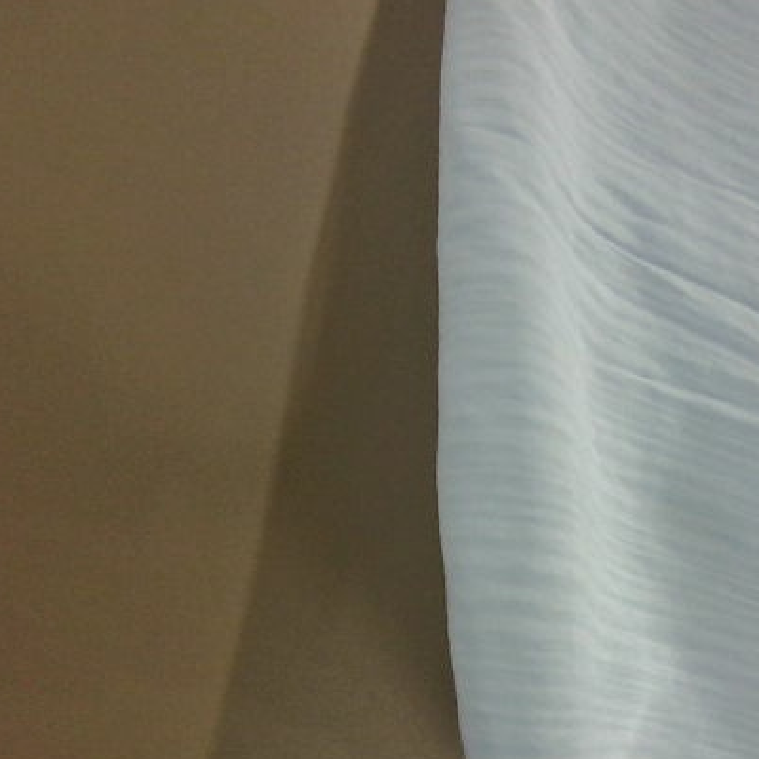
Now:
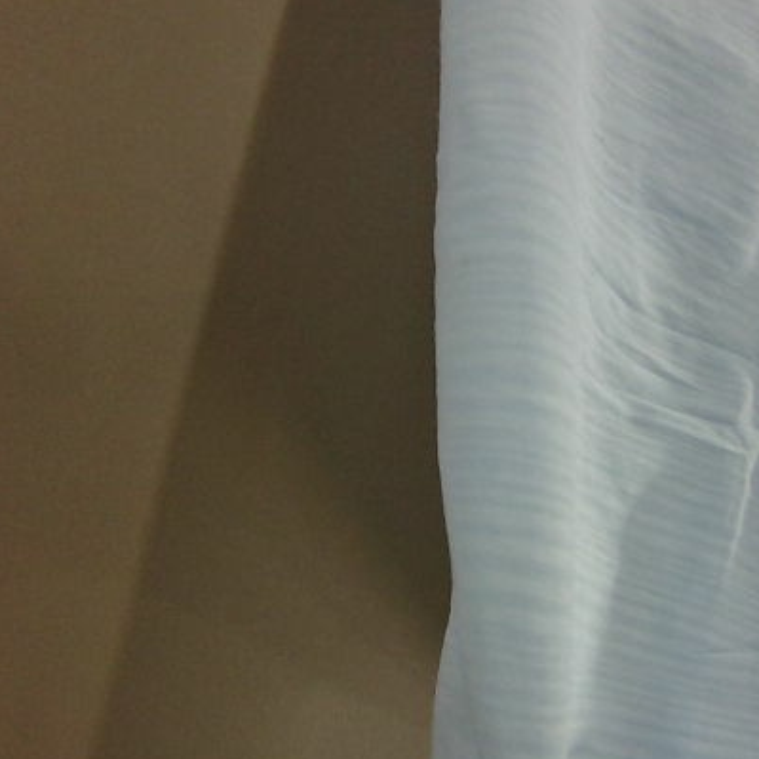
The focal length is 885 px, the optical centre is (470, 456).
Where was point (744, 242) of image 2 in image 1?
out of view
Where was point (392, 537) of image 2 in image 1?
hidden
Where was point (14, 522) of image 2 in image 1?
[113, 577]
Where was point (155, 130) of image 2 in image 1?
[264, 135]
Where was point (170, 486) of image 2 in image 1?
[284, 533]
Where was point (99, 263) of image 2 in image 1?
[205, 284]
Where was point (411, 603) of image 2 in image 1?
hidden
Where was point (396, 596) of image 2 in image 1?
hidden
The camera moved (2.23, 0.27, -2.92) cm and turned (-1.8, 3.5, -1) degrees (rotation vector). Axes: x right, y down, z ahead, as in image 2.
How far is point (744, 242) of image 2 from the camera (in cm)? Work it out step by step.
Same point in image 1: out of view, so can't triangulate
Depth by eye ≈ 27.8 cm
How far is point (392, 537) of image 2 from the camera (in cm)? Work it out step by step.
Same point in image 1: hidden, so can't triangulate
Depth by eye ≈ 24.7 cm
